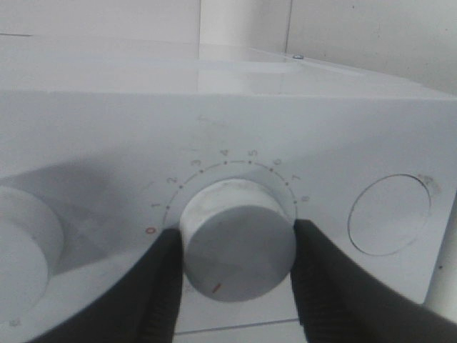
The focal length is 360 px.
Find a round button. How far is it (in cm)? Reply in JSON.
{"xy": [389, 214], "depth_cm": 13.9}
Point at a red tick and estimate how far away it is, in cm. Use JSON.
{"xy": [218, 287], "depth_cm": 11.2}
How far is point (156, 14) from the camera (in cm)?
74.3
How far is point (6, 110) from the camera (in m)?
0.099
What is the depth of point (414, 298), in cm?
15.8
